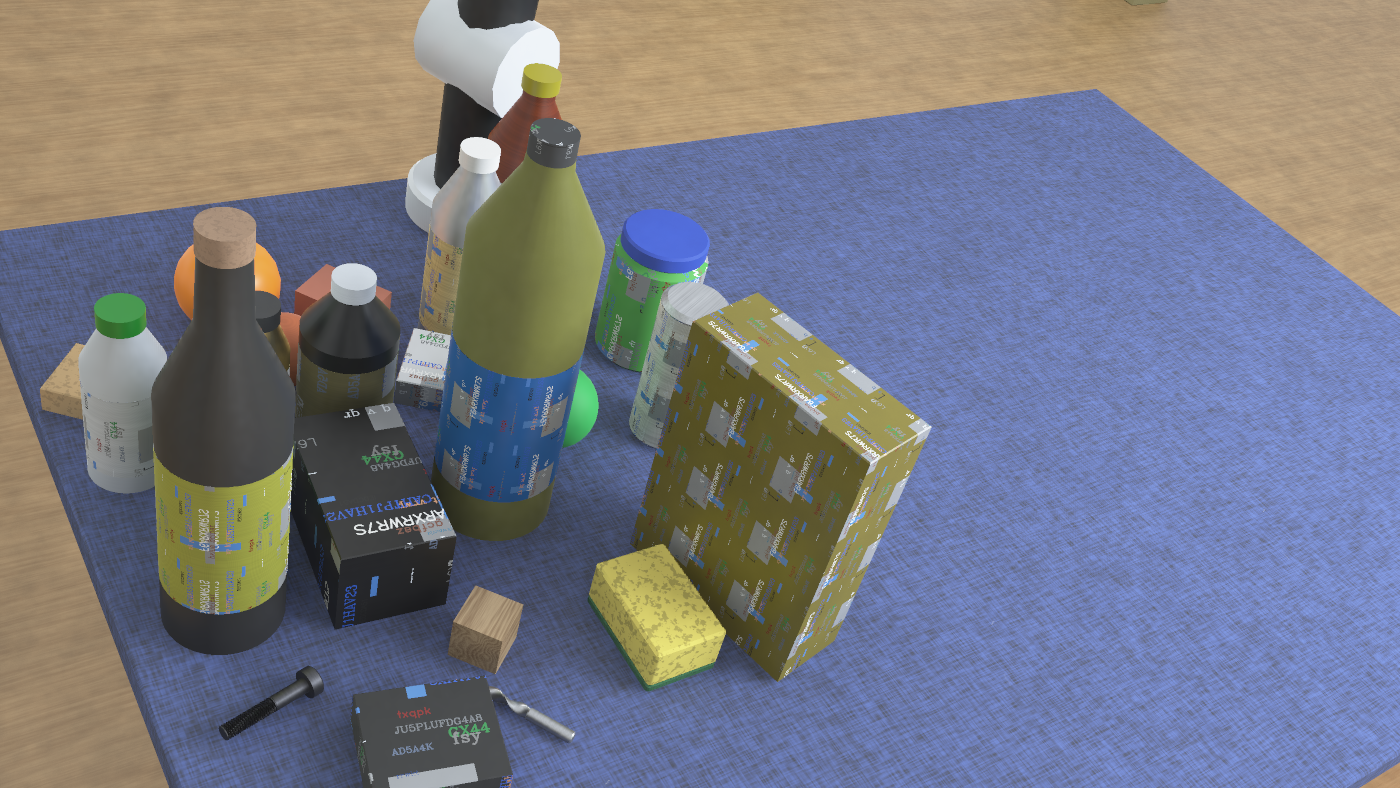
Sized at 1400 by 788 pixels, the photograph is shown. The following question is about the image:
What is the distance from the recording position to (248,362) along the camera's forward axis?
727 millimetres

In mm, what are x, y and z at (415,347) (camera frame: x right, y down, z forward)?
(-223, -36, 1071)

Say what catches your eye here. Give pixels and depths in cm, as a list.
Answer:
- box [775,479]: 86.2 cm

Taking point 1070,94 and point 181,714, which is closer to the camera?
point 181,714

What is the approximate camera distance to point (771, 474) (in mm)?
863

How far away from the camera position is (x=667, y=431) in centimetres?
92.2

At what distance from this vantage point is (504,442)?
0.909 metres

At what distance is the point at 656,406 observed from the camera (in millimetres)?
1051

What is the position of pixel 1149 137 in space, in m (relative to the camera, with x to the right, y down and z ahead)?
(0.567, -0.324, 1.723)

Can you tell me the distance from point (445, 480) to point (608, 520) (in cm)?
13.0

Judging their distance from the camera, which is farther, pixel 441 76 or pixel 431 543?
pixel 441 76

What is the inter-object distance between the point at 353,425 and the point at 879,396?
0.357 meters

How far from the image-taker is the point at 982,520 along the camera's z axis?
3.630 feet

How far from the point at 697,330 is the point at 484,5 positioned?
40.4 cm

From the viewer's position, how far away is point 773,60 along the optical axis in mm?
3007

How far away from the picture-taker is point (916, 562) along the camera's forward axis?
3.454ft

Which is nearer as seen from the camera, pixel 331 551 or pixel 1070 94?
pixel 331 551

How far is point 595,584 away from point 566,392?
5.30 inches
